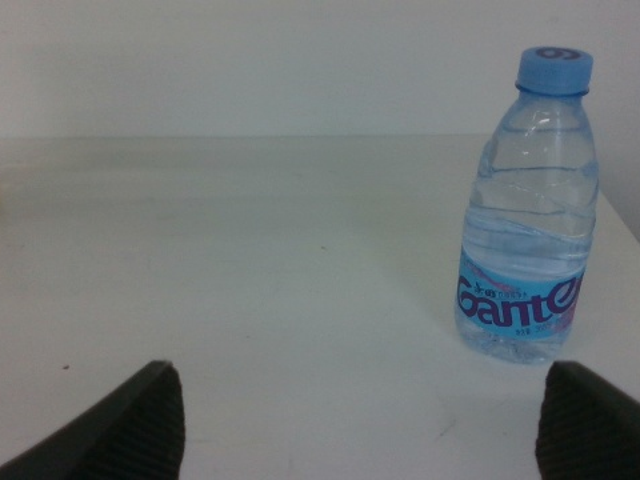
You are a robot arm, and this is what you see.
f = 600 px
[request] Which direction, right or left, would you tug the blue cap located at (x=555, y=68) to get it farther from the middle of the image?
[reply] right
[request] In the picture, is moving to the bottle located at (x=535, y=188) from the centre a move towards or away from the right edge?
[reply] towards
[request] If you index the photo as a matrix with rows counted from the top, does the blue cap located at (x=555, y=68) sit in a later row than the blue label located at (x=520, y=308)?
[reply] no
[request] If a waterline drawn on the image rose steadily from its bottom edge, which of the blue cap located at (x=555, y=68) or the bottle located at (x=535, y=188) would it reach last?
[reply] the blue cap
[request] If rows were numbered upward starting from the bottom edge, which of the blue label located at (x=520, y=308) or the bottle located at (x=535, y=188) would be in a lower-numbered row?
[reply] the blue label
